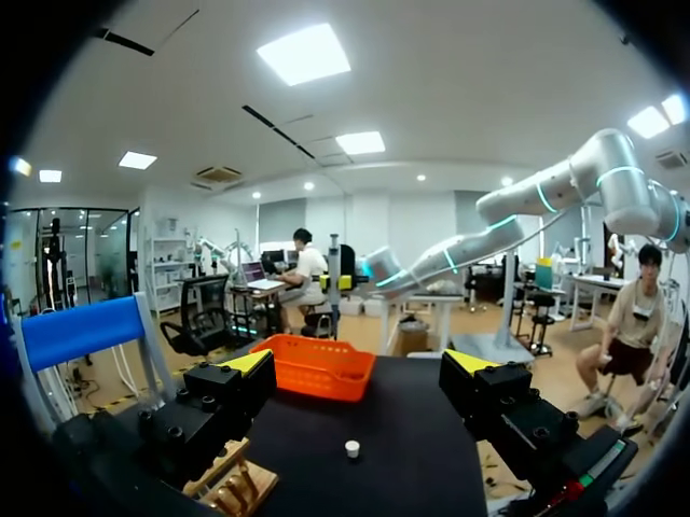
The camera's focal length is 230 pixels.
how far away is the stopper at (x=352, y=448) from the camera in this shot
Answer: 0.28 m
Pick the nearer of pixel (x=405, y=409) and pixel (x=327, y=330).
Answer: pixel (x=405, y=409)
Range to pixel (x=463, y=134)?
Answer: 2.39 m
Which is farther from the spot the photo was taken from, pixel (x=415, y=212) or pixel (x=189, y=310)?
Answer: pixel (x=415, y=212)
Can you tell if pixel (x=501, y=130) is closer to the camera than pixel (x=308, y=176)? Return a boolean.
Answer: true
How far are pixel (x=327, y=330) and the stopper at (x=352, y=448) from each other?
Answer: 1.72 m
